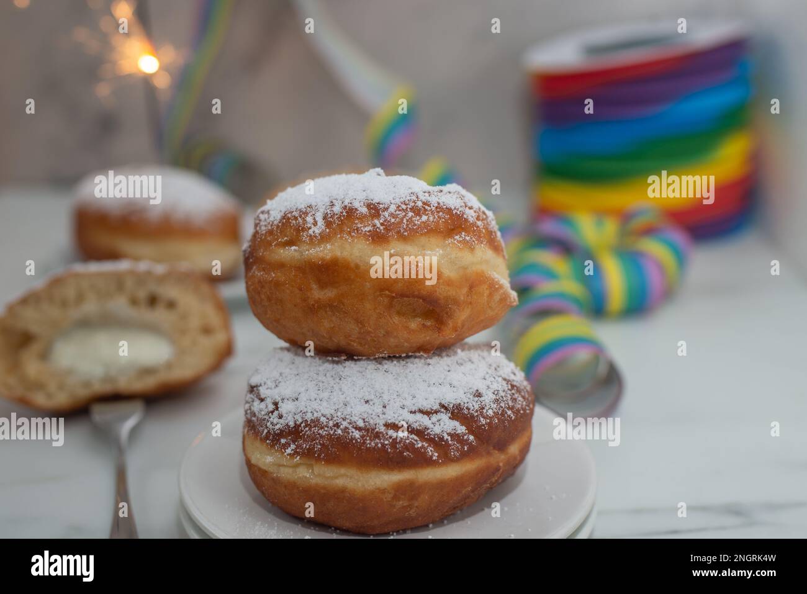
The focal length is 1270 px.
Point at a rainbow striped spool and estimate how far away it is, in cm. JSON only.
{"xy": [645, 121], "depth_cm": 69.7}
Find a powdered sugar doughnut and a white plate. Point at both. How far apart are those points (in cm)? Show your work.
Powdered sugar doughnut: at (384, 433), depth ≈ 35.6 cm
White plate: at (518, 496), depth ≈ 37.2 cm
Offset across the image ≈ 4.4 cm
Depth offset = 37.2 - 35.6 = 1.6 cm
Distance = sqrt(offset across the image^2 + depth offset^2) = sqrt(4.4^2 + 1.6^2) = 4.7 cm
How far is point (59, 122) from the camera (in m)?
0.91
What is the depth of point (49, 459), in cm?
44.7
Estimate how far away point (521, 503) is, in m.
0.37
